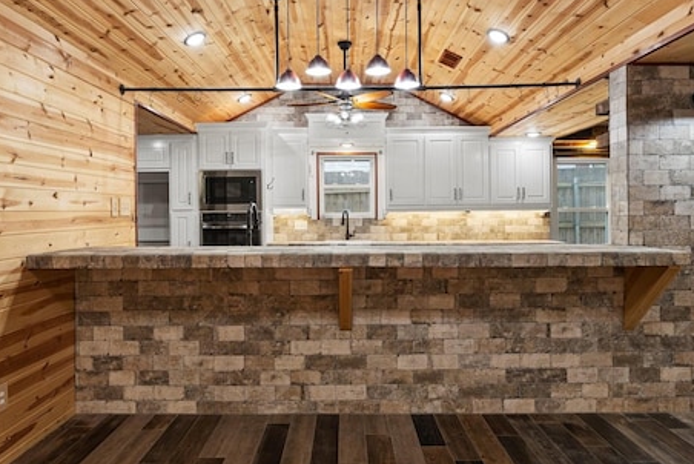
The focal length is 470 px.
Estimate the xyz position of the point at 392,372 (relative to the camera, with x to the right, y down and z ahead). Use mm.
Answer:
(276, 860, 2906)

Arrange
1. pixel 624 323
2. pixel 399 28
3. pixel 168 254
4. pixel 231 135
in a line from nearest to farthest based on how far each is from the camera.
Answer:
1. pixel 168 254
2. pixel 624 323
3. pixel 399 28
4. pixel 231 135

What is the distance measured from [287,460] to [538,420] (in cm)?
151

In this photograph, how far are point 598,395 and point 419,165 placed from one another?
3582 mm

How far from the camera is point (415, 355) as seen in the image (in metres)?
2.91

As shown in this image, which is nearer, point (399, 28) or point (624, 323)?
point (624, 323)

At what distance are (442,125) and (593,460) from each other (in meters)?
4.55

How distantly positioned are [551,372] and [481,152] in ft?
11.8

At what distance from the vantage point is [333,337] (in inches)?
114

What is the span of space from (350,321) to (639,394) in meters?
1.85

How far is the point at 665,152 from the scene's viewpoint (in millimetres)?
3009

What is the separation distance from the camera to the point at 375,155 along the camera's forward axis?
5.77 metres

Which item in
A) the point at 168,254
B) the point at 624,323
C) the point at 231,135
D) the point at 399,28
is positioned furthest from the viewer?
the point at 231,135

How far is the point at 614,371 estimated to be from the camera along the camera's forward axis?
295 cm

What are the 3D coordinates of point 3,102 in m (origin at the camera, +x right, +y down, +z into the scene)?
(-1.70, -0.64, 2.25)

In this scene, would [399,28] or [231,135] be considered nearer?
[399,28]

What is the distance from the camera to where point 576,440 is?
8.55 ft

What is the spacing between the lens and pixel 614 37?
2990 millimetres

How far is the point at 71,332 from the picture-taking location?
112 inches

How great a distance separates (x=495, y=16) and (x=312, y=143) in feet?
9.64

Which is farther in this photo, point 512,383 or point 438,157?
point 438,157

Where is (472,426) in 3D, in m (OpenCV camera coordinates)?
(0.72, 1.12, 2.76)

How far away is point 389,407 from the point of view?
2.91 meters
